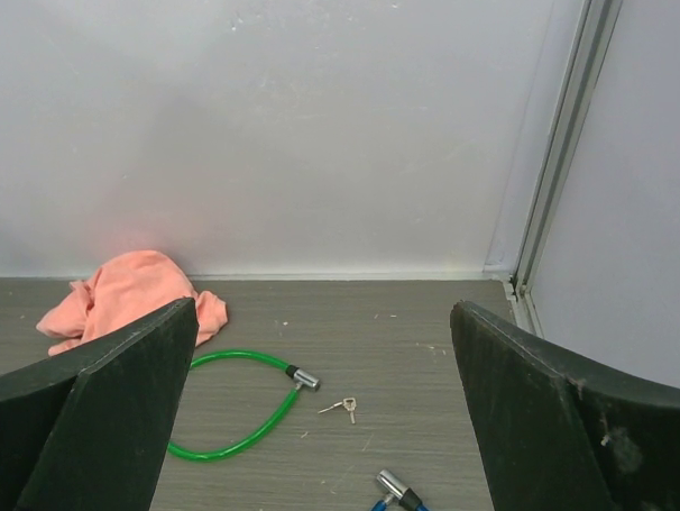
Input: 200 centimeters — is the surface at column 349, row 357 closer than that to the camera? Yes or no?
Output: Yes.
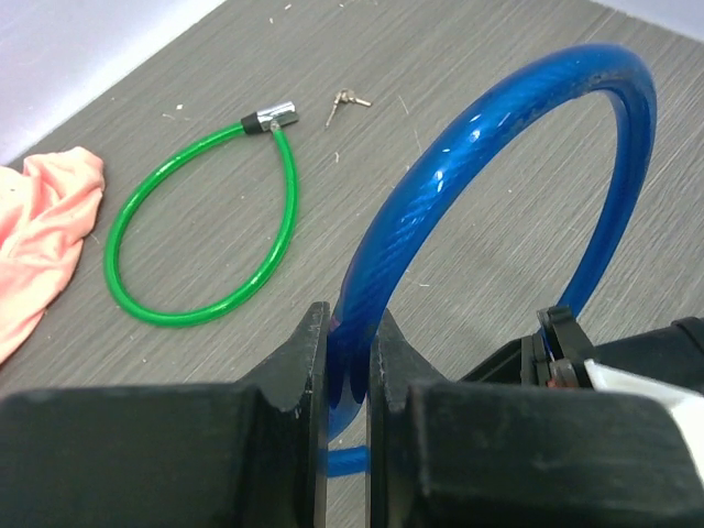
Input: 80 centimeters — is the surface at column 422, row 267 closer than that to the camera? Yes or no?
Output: Yes.
